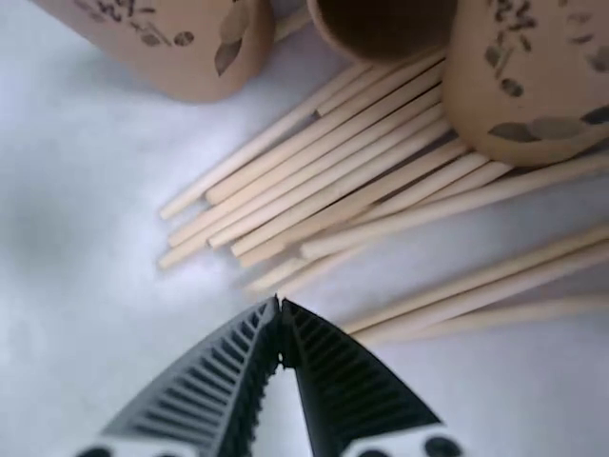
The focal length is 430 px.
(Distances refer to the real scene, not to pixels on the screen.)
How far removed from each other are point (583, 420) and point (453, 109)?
0.100 meters

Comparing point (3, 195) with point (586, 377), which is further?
point (3, 195)

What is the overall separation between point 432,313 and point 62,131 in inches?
5.76

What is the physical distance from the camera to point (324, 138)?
146 mm

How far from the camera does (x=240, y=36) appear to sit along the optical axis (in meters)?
0.128

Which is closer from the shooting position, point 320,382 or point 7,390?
point 320,382

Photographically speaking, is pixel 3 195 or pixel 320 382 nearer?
pixel 320 382

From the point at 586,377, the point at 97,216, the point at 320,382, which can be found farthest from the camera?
the point at 97,216

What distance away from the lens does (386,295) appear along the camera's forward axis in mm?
138

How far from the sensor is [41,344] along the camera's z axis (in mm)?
149

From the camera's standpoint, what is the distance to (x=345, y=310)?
0.139 meters

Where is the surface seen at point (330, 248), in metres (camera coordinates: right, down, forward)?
(0.008, 0.006, 0.139)

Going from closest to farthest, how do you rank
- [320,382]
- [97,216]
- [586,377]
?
[320,382], [586,377], [97,216]

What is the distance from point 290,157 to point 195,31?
5.0cm

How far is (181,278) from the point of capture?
14.7cm

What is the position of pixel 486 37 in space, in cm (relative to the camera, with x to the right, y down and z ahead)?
(4.0, -4.2, 9.5)

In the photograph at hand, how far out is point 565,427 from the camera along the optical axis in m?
0.127

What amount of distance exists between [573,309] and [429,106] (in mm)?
77

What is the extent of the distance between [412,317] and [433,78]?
79 millimetres

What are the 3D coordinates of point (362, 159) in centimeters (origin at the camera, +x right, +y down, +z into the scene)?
(1.9, -2.3, 14.2)

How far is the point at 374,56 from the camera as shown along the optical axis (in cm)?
14.5

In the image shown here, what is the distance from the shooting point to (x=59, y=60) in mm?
164

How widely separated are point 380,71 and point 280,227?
0.206ft
